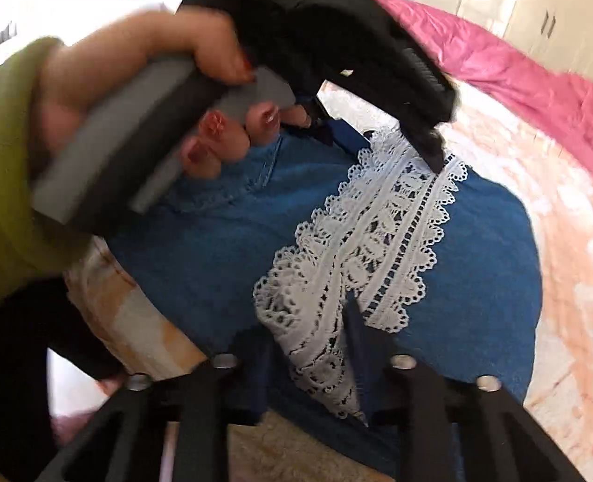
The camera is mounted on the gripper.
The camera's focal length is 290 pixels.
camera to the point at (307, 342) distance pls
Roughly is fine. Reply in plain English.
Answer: Relative to the camera, the point at (307, 342) sits at a depth of 10 cm.
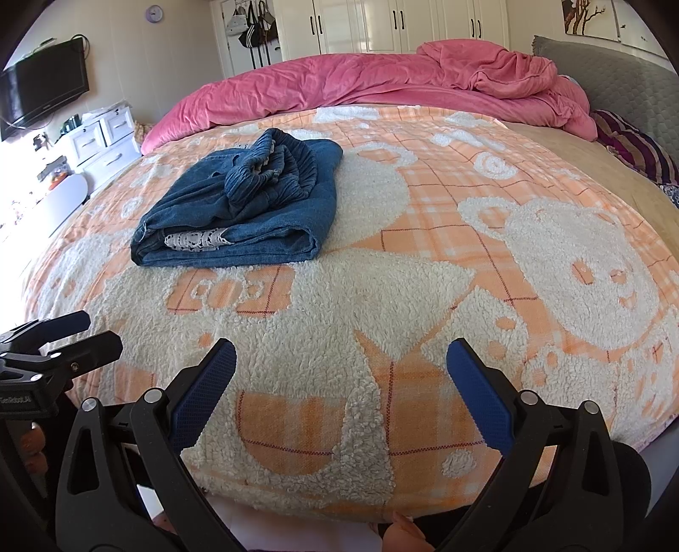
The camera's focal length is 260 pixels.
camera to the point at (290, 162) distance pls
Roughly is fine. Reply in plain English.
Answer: Relative to the camera, the point at (290, 162) sits at a depth of 25 cm.
